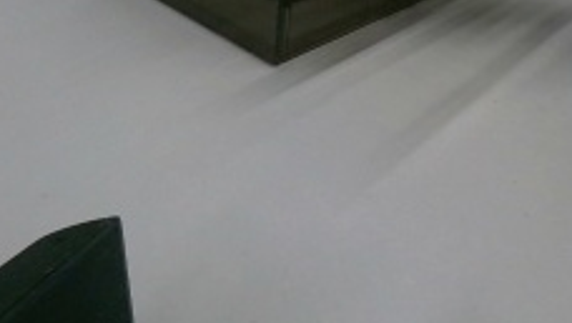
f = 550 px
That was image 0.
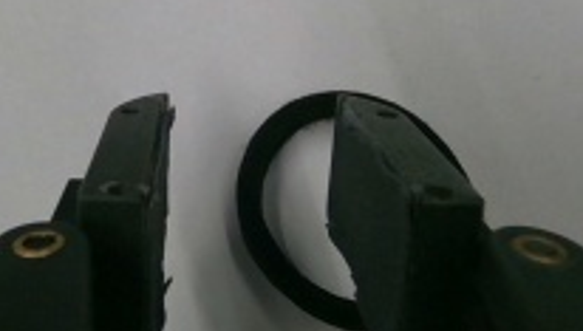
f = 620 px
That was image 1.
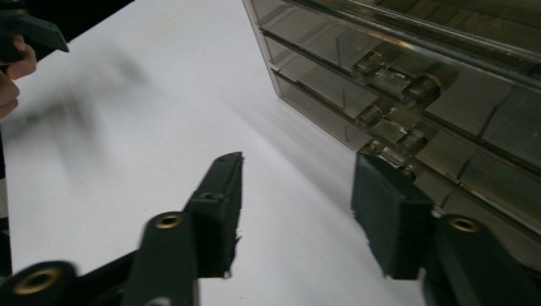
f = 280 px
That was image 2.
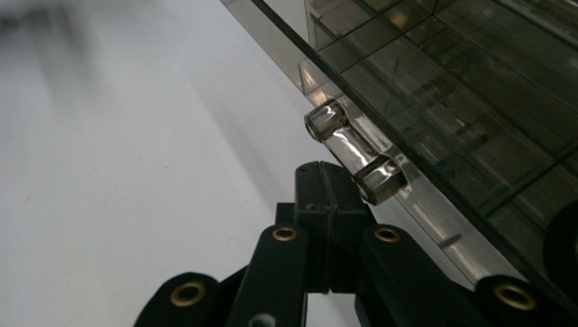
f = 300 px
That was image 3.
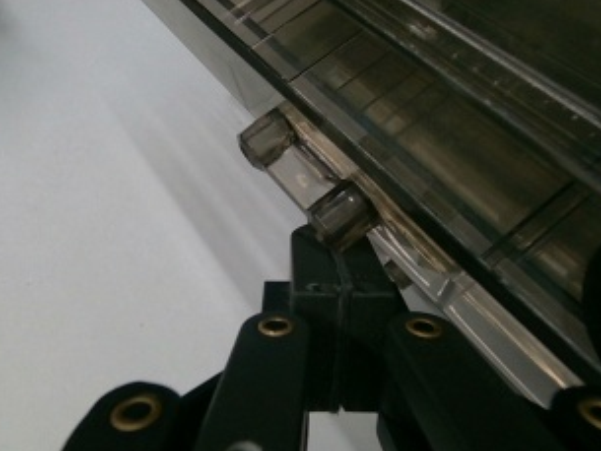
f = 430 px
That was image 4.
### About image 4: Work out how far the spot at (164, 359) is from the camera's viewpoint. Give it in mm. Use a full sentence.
The range from the camera to the spot at (164, 359) is 168 millimetres.

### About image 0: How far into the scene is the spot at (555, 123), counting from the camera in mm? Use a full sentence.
The picture puts the spot at (555, 123) at a depth of 283 millimetres.

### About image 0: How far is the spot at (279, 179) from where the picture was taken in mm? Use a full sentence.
The spot at (279, 179) appears at a camera distance of 231 millimetres.

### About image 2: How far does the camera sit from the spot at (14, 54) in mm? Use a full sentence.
From where the picture was taken, the spot at (14, 54) is about 270 millimetres away.

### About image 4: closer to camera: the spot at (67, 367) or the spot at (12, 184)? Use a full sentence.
Of the spot at (12, 184) and the spot at (67, 367), the one nearer the lens is the spot at (67, 367).

